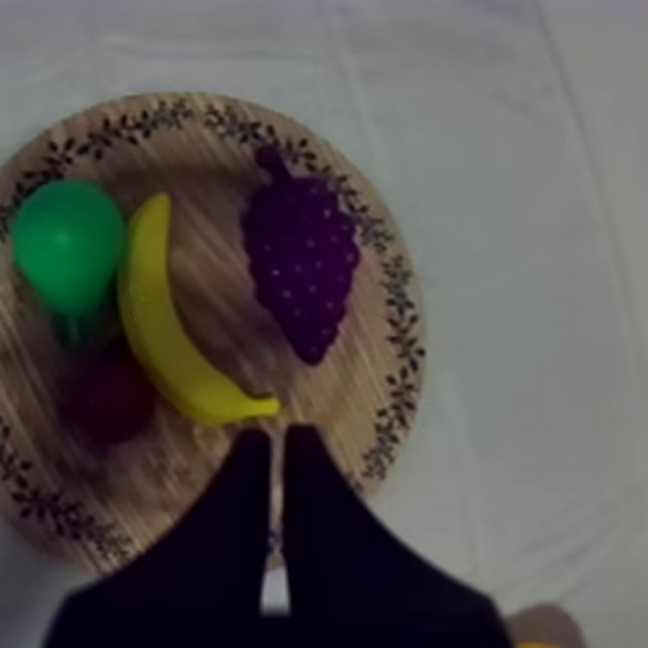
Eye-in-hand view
Q: Can the hand, opened 1.8 inches, get around the green pear at pixel (68,240)?
A: no
Q: Estimate depth: the small red fruit at pixel (109,392). Roughly is fine.
A: approximately 14 inches
